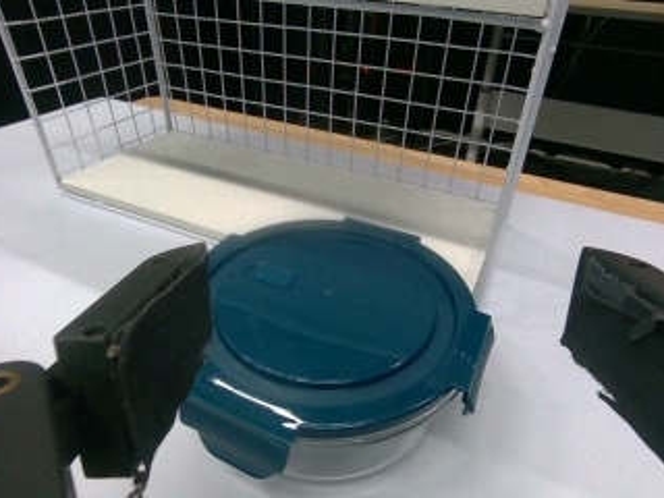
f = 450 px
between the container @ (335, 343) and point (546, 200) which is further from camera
Point (546, 200).
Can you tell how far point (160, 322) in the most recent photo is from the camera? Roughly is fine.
0.07 metres.
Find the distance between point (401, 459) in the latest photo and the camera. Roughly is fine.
0.23 metres.
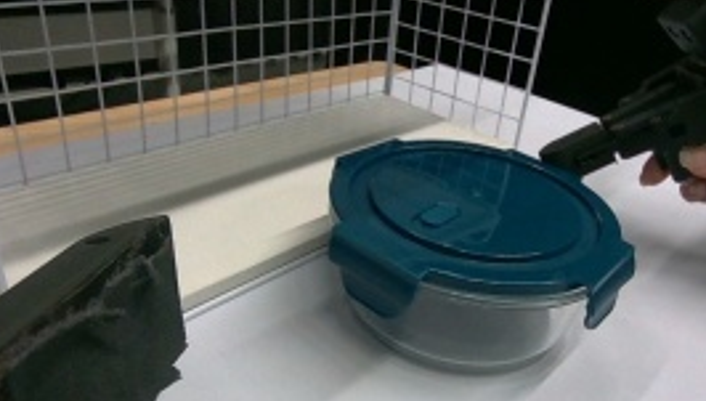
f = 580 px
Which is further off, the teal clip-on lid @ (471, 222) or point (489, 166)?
Point (489, 166).
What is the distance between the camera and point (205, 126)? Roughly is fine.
0.49 metres.
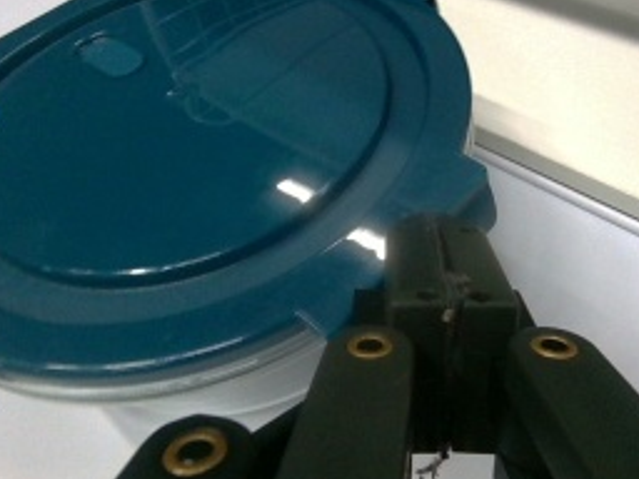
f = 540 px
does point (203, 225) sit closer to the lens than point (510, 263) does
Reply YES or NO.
YES.
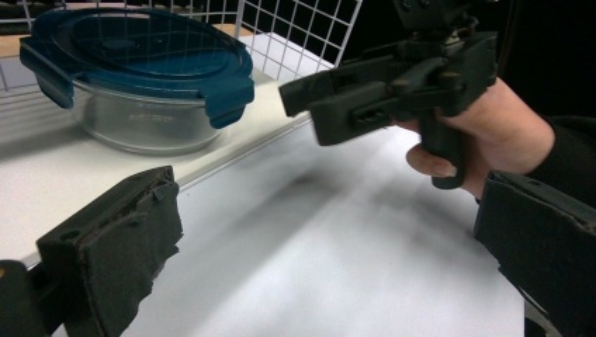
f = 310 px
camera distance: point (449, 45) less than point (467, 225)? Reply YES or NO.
YES.
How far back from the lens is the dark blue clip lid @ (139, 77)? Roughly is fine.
0.20 metres.
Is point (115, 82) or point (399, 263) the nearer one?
Point (115, 82).
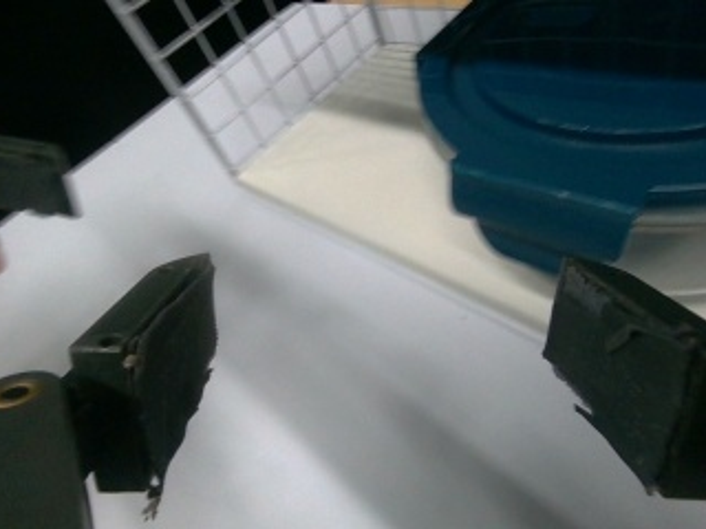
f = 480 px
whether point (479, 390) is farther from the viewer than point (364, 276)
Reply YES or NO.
NO.
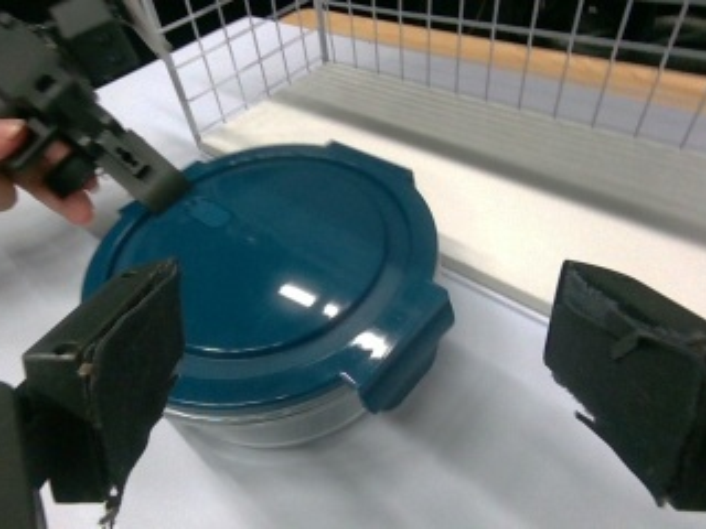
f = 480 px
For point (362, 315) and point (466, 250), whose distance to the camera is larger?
Point (466, 250).
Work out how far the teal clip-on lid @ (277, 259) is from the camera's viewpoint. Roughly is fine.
0.19 metres.
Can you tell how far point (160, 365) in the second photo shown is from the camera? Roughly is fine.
0.09 metres.
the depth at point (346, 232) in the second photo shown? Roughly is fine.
0.25 metres.
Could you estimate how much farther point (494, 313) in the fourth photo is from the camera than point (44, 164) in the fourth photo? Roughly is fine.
0.03 metres.
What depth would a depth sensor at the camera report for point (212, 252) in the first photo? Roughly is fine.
0.25 metres.
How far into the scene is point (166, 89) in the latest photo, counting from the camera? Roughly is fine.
0.47 metres.
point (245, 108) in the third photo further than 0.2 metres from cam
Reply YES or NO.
NO.
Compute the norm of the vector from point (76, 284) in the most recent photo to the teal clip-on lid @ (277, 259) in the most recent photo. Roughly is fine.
0.17 metres.
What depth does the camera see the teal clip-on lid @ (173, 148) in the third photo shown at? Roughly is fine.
0.13 metres.
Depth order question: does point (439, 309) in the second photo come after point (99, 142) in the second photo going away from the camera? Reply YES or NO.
NO.
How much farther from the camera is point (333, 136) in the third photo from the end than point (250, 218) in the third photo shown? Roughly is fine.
0.06 metres.
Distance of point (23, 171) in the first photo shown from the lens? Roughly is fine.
0.48 metres.
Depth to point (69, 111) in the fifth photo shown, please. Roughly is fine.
0.44 metres.
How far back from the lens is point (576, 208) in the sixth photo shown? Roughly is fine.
0.27 metres.
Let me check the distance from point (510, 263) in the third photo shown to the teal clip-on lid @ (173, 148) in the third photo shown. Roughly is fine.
0.11 metres.
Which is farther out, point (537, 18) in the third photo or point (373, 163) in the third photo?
Point (537, 18) in the third photo.
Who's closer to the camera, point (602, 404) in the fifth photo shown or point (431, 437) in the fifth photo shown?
Point (602, 404) in the fifth photo shown.
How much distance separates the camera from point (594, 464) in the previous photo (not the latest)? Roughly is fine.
0.15 metres.
